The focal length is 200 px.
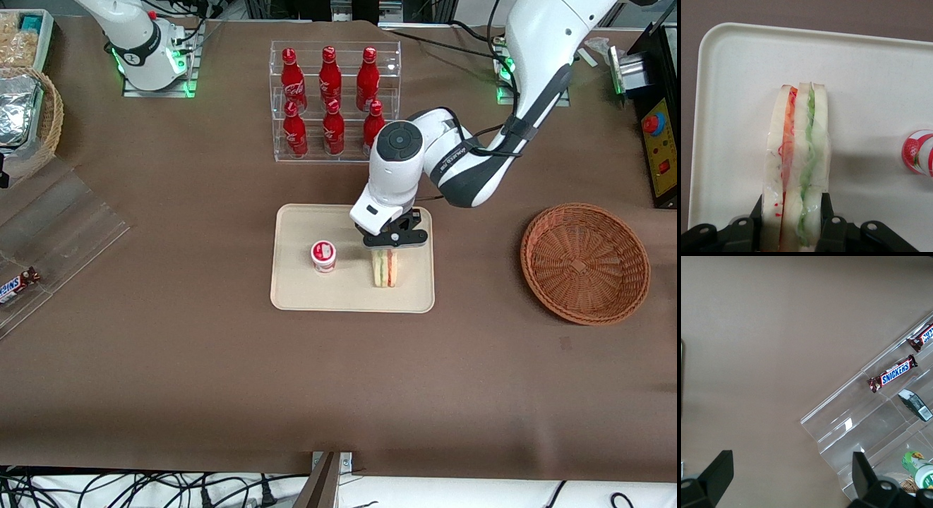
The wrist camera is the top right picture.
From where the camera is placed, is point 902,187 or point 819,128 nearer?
point 819,128

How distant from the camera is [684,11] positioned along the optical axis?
227 millimetres

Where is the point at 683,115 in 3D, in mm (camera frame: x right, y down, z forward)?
(-142, -12, 233)

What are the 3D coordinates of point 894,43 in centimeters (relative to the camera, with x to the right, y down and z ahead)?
(9.3, -8.8, 21.7)

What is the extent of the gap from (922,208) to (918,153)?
3.25 inches

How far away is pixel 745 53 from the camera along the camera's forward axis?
0.739 ft

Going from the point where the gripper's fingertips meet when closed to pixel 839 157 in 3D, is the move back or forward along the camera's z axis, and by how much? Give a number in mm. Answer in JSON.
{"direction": "forward", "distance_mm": 65}

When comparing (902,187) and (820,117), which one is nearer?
(820,117)

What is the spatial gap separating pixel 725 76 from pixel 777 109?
0.292ft

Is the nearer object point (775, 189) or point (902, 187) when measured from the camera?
point (775, 189)

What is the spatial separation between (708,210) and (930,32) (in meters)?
0.322

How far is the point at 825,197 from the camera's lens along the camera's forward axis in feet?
0.472

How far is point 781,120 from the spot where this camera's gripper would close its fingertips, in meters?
0.061

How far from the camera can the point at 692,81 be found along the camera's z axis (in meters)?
0.231

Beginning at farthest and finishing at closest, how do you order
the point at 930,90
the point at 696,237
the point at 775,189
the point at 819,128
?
the point at 930,90 → the point at 819,128 → the point at 775,189 → the point at 696,237

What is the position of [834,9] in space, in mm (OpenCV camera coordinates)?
(30, -128, 224)

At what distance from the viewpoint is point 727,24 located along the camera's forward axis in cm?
21.7

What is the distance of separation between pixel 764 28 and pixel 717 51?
0.188 ft

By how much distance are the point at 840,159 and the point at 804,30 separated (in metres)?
0.144

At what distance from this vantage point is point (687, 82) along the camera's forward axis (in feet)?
0.757

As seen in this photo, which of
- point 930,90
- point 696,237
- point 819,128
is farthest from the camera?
point 930,90

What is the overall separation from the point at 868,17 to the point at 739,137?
195 millimetres

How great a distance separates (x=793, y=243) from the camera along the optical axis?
5.07 inches

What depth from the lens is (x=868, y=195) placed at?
0.750 feet

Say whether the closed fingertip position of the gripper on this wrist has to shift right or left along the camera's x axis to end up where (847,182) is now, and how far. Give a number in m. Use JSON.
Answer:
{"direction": "right", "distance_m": 0.057}

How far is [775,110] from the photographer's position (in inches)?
7.09

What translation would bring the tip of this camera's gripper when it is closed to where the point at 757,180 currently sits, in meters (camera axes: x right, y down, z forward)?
(-0.046, 0.008, 0.070)
